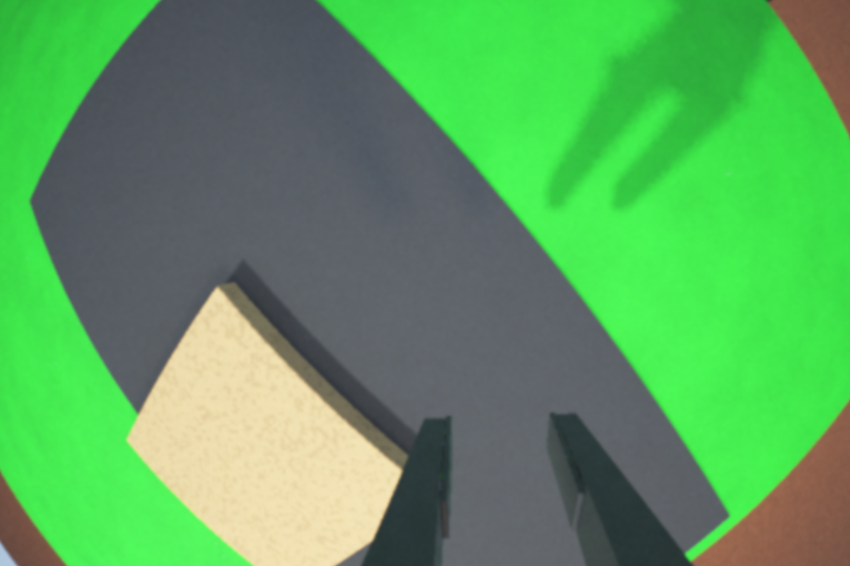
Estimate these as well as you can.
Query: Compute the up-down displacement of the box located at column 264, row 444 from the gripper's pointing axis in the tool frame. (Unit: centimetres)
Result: down: 7.3 cm
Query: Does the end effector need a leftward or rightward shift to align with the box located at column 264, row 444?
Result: left
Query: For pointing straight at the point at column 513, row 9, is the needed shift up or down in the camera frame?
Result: up
